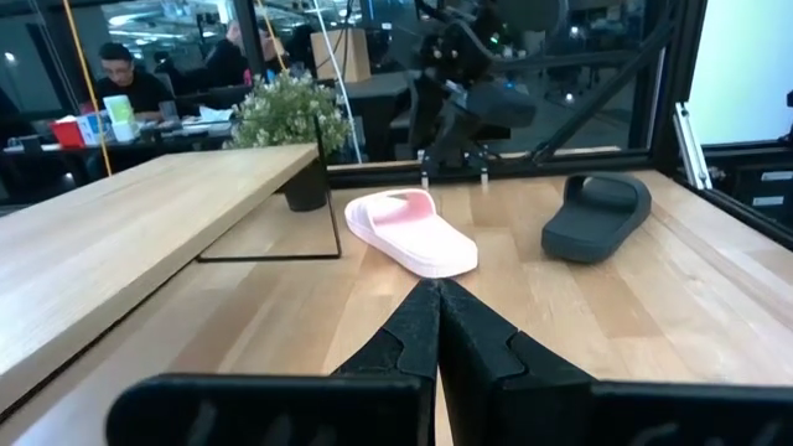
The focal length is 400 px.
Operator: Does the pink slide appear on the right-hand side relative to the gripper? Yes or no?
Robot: no
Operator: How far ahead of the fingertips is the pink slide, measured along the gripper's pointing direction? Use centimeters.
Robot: roughly 41.3cm
